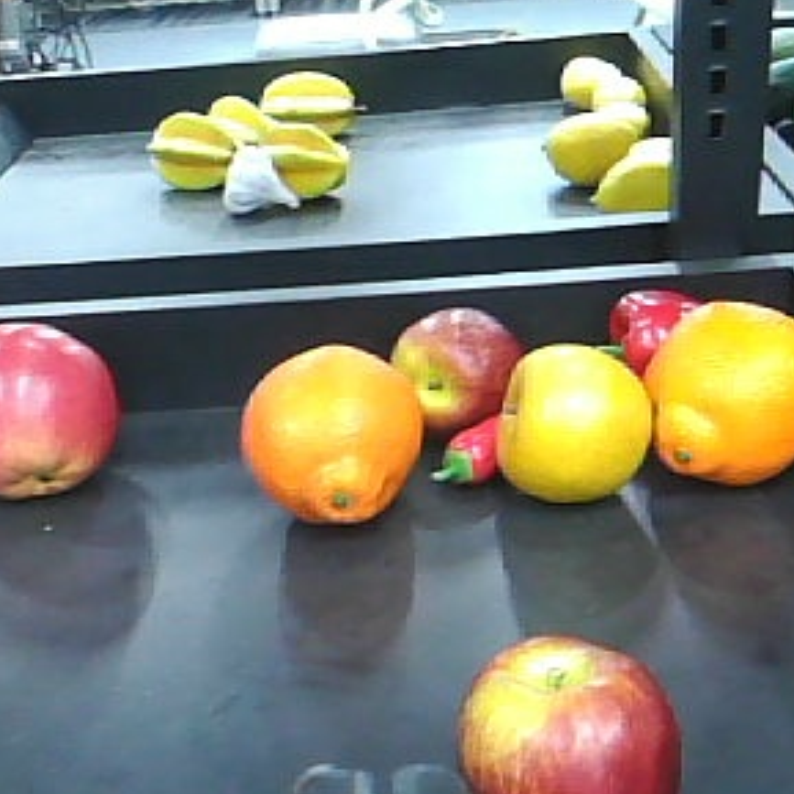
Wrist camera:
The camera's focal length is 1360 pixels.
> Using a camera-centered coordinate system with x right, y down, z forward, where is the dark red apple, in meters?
(-0.187, -0.066, 0.740)
